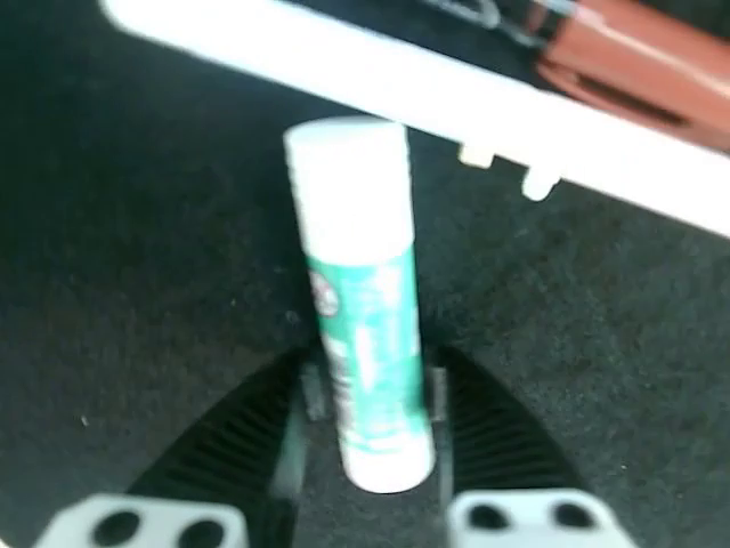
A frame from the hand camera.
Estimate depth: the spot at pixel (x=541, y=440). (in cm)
9.3 cm.
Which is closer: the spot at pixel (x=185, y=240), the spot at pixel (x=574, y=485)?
The spot at pixel (x=574, y=485).
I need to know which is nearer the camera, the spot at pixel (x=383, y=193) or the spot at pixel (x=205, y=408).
The spot at pixel (x=383, y=193).
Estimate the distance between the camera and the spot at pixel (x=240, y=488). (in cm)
8.4 cm.
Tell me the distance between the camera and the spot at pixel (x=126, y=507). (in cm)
7.6 cm.
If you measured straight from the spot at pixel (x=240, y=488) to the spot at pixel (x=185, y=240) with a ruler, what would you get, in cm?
6.8 cm.
